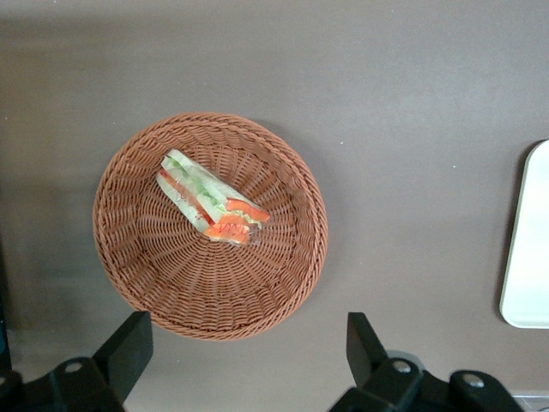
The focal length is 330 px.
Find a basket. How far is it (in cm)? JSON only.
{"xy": [129, 257], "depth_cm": 44.9}
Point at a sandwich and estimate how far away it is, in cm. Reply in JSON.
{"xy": [211, 206], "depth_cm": 33.7}
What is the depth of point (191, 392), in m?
0.529
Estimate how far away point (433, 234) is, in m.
0.457
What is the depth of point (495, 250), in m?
0.459
